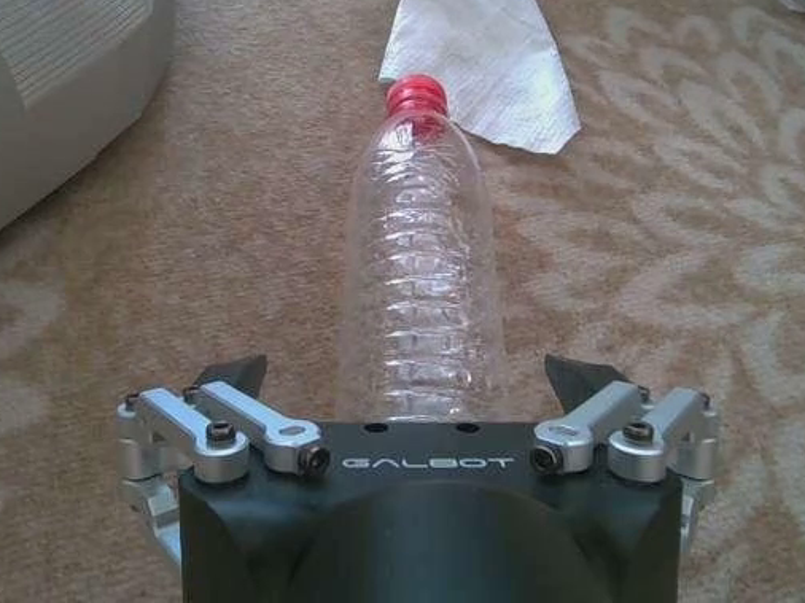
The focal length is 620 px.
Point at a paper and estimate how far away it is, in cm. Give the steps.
Pixel: (470, 29)
Edges: (394, 18), (563, 66)
Apparent size = sqrt((563 - 394)^2 + (66 - 18)^2) = 176 px
Actual size: about 11.3 cm
Depth = focal length * actual size / apparent size = 620 * 11.3 / 176 = 39.8 cm
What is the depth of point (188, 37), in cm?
42.1
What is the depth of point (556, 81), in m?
0.384
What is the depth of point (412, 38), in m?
0.401
